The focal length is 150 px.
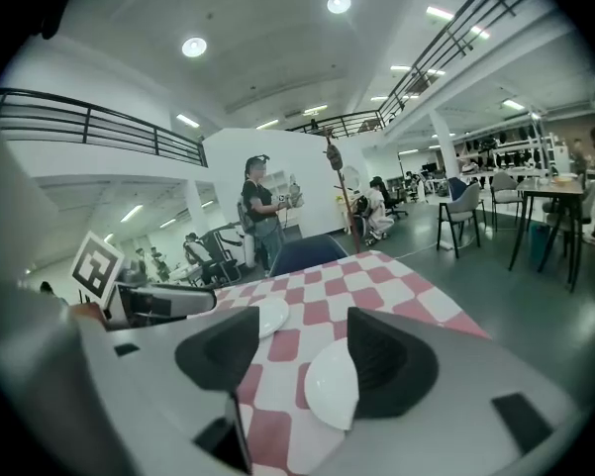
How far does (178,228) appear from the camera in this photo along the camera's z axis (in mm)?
4106

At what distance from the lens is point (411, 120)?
275.4 cm

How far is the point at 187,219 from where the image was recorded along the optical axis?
4.09m

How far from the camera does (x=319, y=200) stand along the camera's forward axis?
11.482 ft

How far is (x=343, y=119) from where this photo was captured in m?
4.31

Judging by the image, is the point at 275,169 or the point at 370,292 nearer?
the point at 370,292

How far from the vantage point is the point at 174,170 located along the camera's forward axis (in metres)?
2.43

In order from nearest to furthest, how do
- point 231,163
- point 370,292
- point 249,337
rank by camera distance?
point 249,337
point 370,292
point 231,163

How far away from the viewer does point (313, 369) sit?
0.649ft

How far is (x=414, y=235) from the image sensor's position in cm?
216.1

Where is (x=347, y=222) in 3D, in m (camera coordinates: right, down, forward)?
(1.175, -0.368, 3.361)

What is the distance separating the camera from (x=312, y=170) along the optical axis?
3369mm

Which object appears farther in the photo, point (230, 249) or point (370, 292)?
point (230, 249)

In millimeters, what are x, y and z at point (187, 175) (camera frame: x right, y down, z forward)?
(-2468, -1384, 2786)

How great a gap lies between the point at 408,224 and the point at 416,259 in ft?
5.11

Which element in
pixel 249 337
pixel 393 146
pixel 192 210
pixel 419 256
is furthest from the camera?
pixel 393 146

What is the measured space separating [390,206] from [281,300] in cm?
387.5

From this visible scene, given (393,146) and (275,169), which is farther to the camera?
(393,146)

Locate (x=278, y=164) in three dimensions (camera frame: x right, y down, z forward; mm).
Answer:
(-455, -1750, 3348)

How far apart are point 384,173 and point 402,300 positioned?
17.558 ft

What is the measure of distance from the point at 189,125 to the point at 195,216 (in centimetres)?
305.2

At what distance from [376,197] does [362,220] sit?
467mm

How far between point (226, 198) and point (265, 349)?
13.103ft
